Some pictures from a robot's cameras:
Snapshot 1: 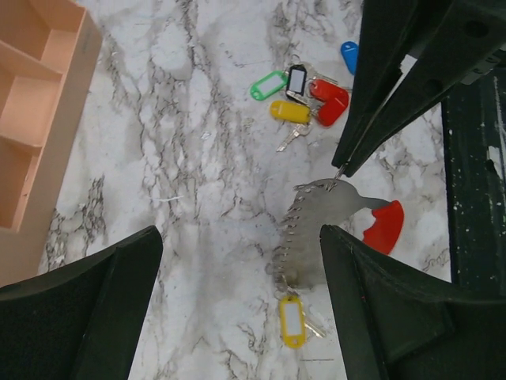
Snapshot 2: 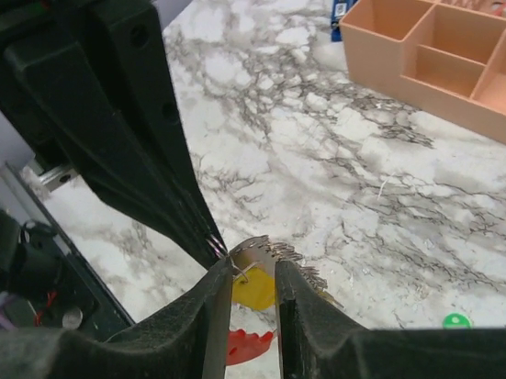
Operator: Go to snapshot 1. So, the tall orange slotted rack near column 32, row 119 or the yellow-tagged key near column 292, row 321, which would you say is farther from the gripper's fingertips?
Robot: tall orange slotted rack
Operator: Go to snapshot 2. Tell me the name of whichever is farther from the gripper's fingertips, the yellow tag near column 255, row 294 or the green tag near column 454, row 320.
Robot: green tag
